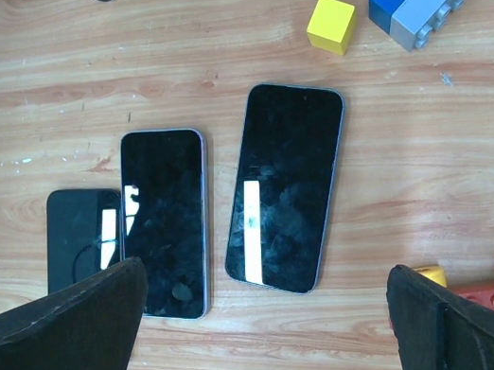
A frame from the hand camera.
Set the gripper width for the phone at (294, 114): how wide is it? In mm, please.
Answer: Close to 70 mm.
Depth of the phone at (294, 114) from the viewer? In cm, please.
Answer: The camera is 28.9 cm from the phone at (294, 114).
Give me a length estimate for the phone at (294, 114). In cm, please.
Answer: around 14.5 cm
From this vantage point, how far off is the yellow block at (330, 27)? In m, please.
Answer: Its depth is about 0.264 m.
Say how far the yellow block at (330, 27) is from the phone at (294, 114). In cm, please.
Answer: Just about 6.1 cm.
